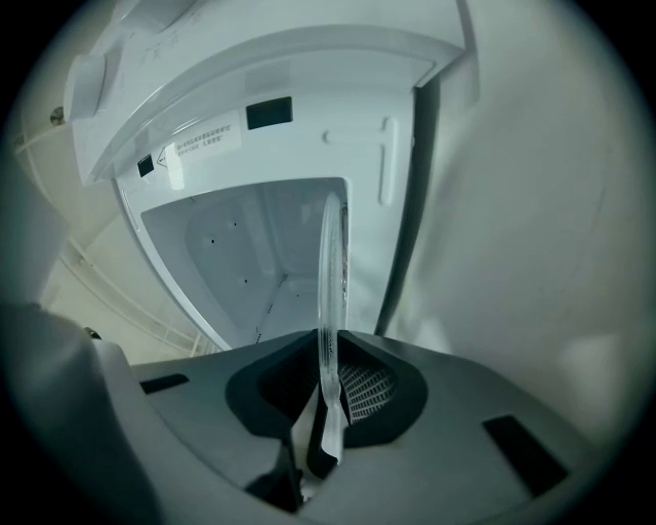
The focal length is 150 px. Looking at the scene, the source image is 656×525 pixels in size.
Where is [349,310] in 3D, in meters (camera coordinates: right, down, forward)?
(0.016, 0.042, 0.123)

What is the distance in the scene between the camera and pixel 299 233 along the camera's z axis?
1.213 ft

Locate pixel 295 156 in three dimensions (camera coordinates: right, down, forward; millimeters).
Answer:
(-16, -48, 64)

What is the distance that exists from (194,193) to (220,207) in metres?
0.17

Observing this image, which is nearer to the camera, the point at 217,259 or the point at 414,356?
the point at 414,356

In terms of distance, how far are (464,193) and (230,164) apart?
4.51 inches

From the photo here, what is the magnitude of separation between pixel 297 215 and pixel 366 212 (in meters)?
0.29

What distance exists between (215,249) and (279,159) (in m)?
0.21

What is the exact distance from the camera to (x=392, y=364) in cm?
6.1

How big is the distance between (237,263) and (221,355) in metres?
0.24

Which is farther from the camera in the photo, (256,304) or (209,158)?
(256,304)

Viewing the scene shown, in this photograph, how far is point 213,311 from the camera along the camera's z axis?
0.585 feet

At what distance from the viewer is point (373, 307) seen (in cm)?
11.9

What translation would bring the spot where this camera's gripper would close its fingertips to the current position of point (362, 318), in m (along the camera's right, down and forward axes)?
(0.035, -0.001, 0.021)

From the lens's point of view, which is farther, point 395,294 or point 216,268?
point 216,268

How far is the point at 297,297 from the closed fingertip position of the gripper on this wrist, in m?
0.29

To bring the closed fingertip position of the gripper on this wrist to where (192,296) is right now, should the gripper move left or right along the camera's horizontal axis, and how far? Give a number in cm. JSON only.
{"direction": "left", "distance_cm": 15.3}

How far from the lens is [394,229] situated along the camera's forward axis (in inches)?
3.25

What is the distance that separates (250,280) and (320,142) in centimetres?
30.8

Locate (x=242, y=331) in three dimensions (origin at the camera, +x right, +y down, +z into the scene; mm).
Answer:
(-154, 129, 238)

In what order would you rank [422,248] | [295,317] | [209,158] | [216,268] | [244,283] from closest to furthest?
[209,158] < [422,248] < [216,268] < [244,283] < [295,317]

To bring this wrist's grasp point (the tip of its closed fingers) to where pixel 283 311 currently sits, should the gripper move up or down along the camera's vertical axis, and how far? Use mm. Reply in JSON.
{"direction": "down", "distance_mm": 71}

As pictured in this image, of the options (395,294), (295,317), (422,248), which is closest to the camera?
(422,248)

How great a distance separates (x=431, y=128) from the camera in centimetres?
6.3

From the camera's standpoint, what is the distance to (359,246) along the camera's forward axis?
9.0cm

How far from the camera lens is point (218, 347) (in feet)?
0.68

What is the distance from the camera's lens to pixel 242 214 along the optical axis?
273 millimetres
